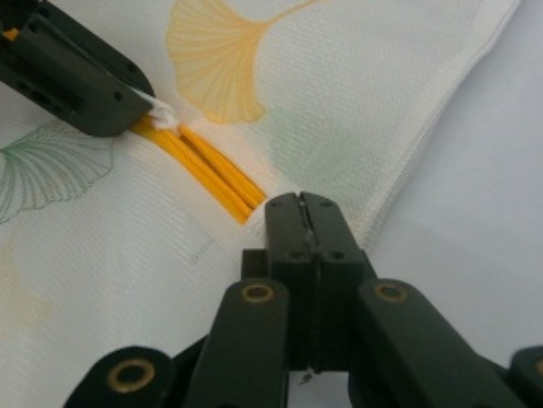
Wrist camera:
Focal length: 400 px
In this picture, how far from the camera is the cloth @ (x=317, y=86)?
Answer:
13.2 cm
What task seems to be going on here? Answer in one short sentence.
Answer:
Two grippers seem to be handling a tied yellow-orange bundle together.
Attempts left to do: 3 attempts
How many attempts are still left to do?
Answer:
3 attempts
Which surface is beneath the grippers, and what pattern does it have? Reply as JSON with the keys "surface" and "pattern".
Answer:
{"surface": "white cloth", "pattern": "ginkgo leaves"}
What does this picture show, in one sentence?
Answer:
Two dark robot grippers are at either end of a short bundle of yellow-orange strands with white ties, over a white cloth printed with yellow and green ginkgo leaves.
